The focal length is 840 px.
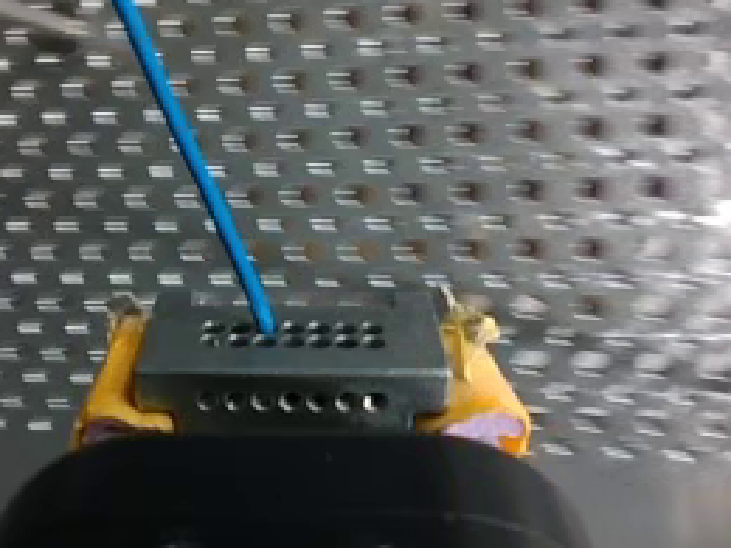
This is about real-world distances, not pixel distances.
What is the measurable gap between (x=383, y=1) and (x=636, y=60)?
0.086 metres

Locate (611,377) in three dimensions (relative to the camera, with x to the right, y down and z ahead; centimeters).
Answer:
(8.6, 3.7, 30.4)

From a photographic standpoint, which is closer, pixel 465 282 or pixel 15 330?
pixel 465 282

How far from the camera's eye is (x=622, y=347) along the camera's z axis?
11.90 inches

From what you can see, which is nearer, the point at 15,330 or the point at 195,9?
the point at 195,9

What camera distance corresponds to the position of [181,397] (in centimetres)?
11.2

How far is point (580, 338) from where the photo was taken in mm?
303

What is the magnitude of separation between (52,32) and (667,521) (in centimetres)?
27.6

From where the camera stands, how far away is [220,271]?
0.314m

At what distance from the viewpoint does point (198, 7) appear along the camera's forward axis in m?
0.301

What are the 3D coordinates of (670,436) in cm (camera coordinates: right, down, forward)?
(10.6, 5.7, 30.5)

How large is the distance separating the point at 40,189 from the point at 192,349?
230 millimetres

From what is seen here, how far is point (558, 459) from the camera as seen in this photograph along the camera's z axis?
1.016 feet

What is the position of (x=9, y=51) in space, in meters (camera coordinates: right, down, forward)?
(-0.134, -0.084, 0.310)

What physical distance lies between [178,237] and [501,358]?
12.7 centimetres

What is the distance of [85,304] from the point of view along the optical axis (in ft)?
1.057

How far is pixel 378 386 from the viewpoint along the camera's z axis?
113 mm

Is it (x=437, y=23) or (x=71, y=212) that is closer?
(x=437, y=23)

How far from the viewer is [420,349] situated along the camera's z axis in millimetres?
116

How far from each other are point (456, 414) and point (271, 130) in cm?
20.7

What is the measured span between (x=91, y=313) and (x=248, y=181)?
82mm
